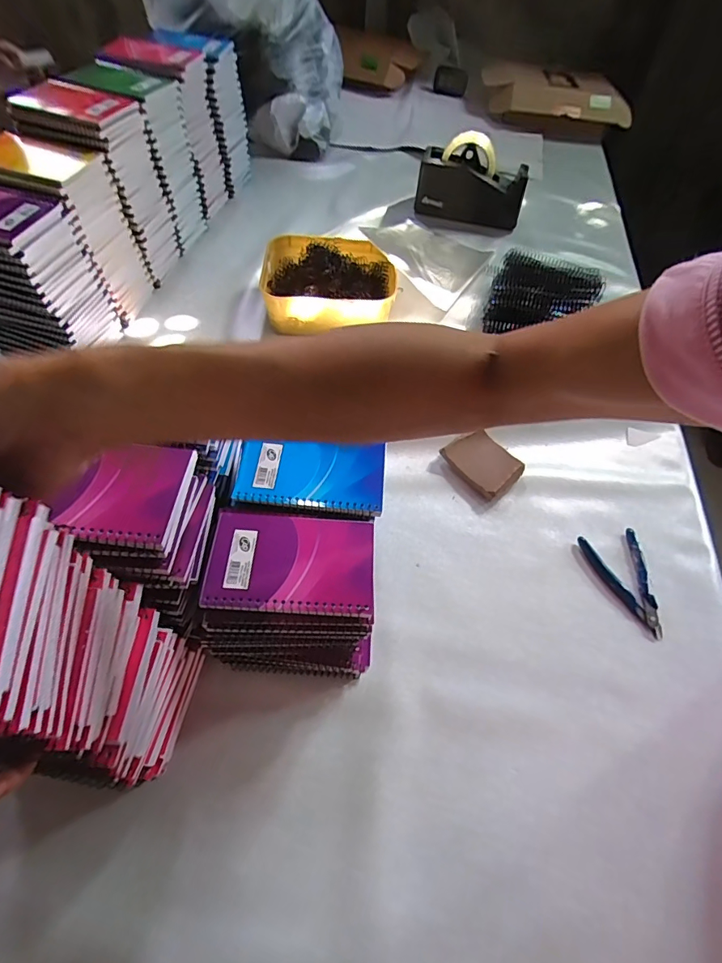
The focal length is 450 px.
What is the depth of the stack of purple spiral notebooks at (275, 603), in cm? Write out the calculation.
Opposite edges: (199, 593), (373, 593)
True size across the line of sight: about 15.8 cm
Size in pixels = 373 - 199 = 174 px
Depth = focal length * true size / size in pixels = 450 * 15.8 / 174 = 40.9 cm
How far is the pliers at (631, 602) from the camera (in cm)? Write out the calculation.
Opposite edges: (624, 535), (662, 635)
True size across the line of sight: about 11.7 cm
Size in pixels = sqrt((662 - 624)^2 + (635 - 535)^2) = 107 px
Depth = focal length * true size / size in pixels = 450 * 11.7 / 107 = 49.2 cm
